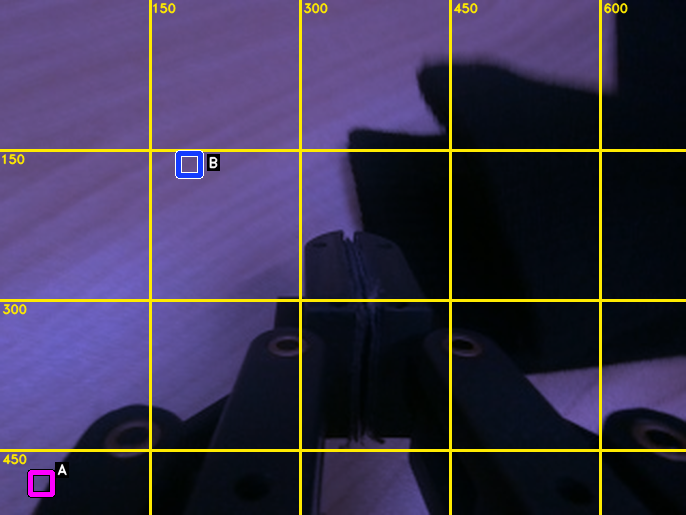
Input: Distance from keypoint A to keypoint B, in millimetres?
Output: 89 mm
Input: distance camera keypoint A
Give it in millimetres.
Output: 96 mm
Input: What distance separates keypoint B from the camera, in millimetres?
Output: 136 mm
